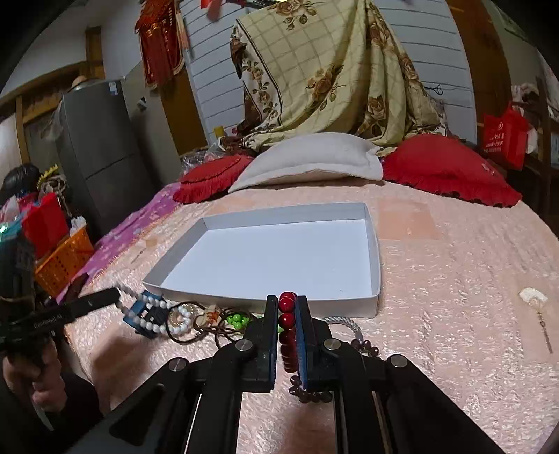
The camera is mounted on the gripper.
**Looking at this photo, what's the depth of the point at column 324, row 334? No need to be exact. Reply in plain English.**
I'd say 0.09 m.

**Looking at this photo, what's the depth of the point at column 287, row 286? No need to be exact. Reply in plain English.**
I'd say 0.27 m.

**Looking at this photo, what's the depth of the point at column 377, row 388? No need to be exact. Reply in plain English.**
I'd say 0.06 m.

